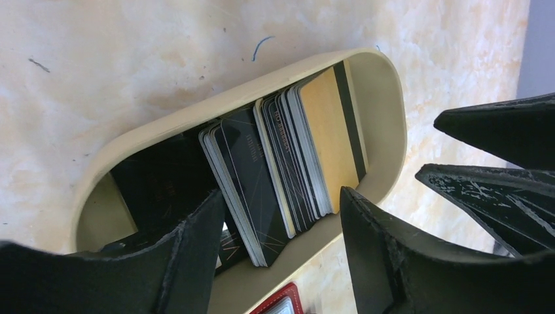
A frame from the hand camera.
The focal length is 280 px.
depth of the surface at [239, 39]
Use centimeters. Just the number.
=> 16
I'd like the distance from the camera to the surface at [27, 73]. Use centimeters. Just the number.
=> 11
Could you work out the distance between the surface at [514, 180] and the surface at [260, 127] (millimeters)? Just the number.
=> 113
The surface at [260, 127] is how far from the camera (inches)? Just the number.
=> 6
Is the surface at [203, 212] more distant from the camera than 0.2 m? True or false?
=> False.
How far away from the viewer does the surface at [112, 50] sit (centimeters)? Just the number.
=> 13
